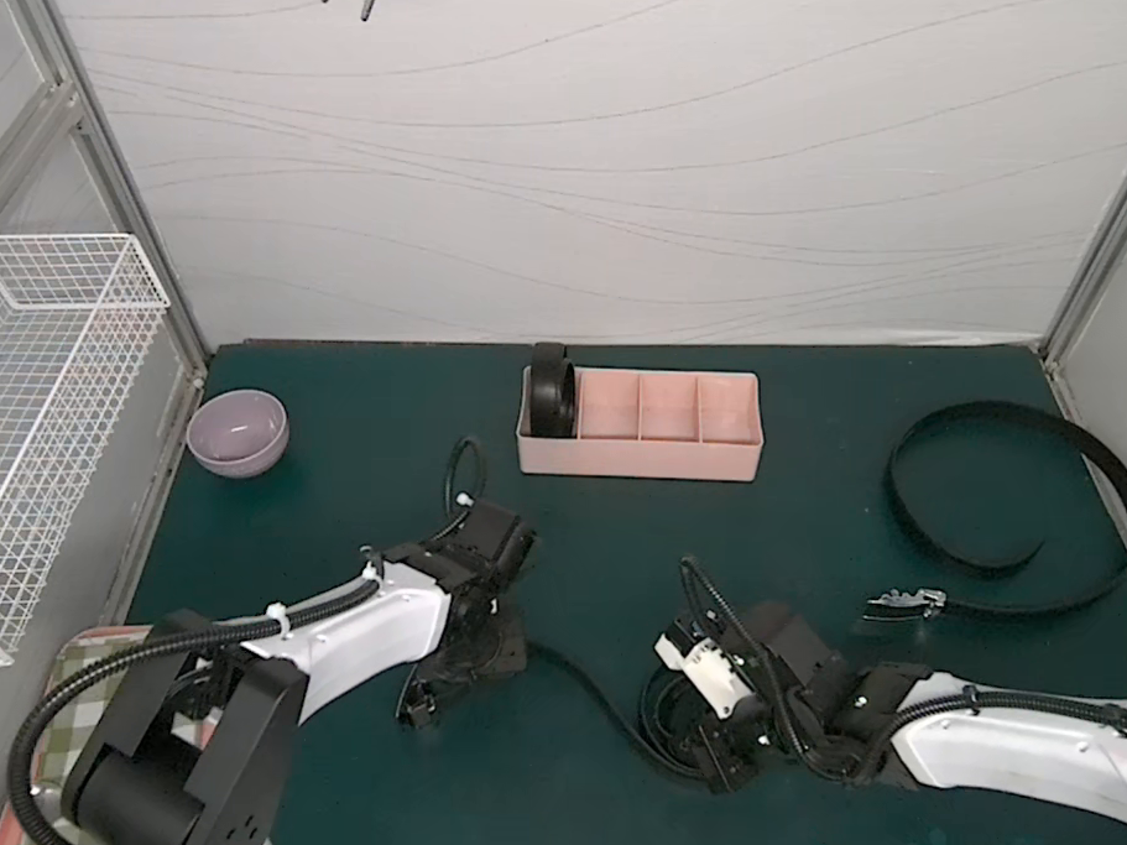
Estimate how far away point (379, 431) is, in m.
1.090
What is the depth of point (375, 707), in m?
0.875
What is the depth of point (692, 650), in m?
0.787
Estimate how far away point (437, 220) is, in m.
1.109
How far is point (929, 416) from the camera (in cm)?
112.3
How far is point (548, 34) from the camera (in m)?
0.937
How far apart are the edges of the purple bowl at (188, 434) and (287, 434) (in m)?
0.123
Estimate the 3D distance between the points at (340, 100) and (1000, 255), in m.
0.838
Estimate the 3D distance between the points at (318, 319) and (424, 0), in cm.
47.7
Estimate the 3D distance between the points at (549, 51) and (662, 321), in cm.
40.3
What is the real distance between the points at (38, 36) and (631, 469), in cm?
76.2
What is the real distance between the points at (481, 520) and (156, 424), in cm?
64.2
